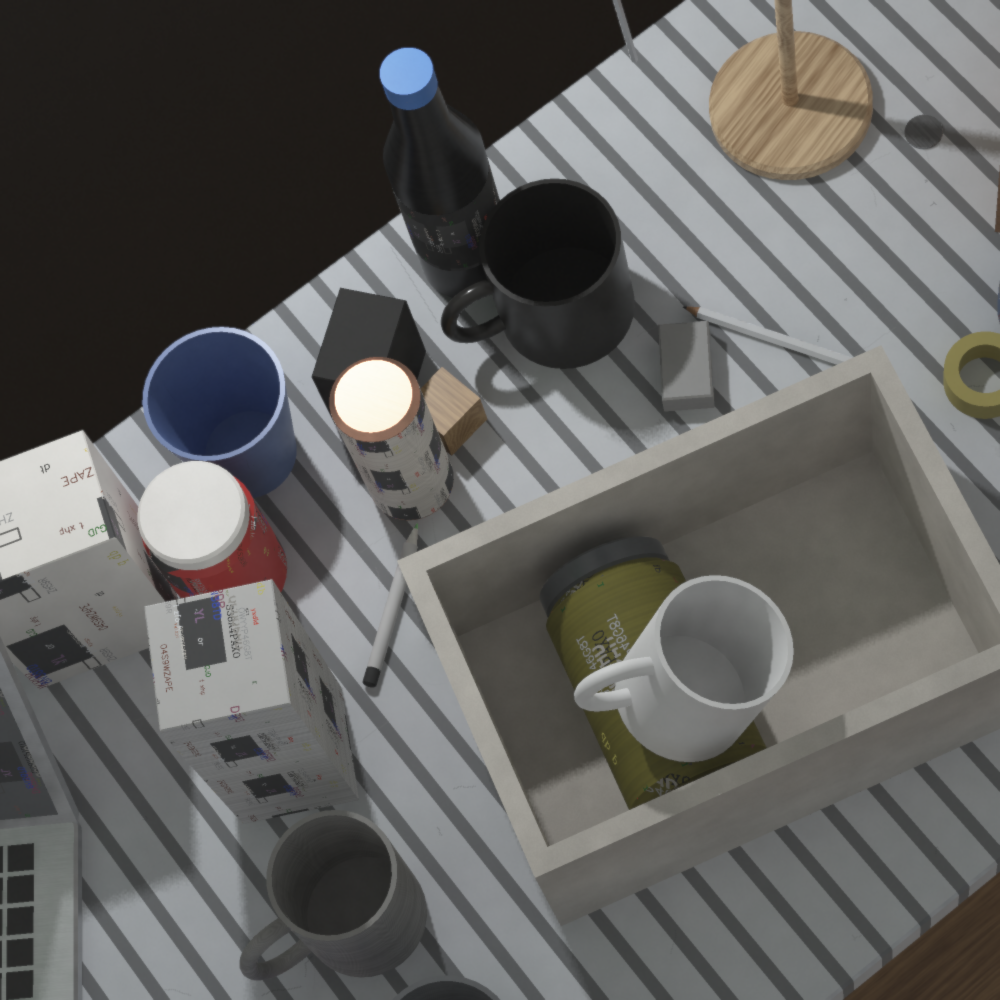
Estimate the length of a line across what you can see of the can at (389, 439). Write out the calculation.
Actual span ≈ 5.2 cm
Edges: (352, 457), (432, 419)
Apparent span = √((432 − 352)² + (457 − 419)²) = 89 px
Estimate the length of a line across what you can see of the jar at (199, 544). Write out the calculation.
Actual span ≈ 6.8 cm
Edges: (159, 569), (259, 508)
Apparent span = √((259 − 159)² + (569 − 508)²) = 117 px
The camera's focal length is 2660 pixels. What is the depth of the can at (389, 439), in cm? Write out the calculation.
Distance from the camera = focal length × actual span / apparent span = 2660 × 5.2 / 89 = 155.4 cm
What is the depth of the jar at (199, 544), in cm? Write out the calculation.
Distance from the camera = focal length × actual span / apparent span = 2660 × 6.8 / 117 = 154.6 cm
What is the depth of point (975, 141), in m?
1.676
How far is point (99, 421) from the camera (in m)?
2.357
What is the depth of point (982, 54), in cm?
169.8
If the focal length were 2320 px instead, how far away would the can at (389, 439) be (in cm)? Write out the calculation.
Distance from the camera = focal length × actual span / apparent span = 2320 × 5.2 / 89 = 135.6 cm
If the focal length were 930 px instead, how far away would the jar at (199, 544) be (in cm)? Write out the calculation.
Distance from the camera = focal length × actual span / apparent span = 930 × 6.8 / 117 = 54.1 cm
